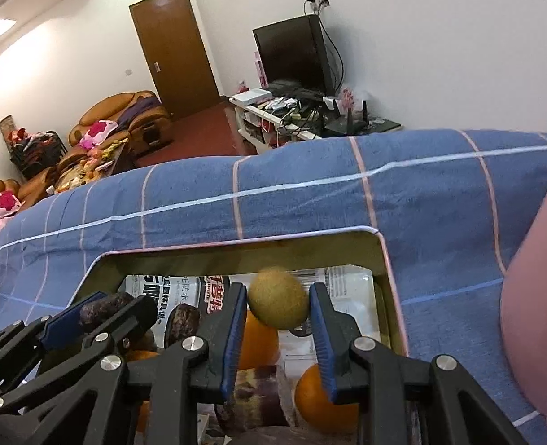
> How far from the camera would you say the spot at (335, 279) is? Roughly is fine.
approx. 17 cm
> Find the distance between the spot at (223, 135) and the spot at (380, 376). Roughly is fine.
approx. 305 cm
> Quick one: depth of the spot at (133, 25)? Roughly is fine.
approx. 288 cm
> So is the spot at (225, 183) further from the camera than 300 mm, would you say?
no
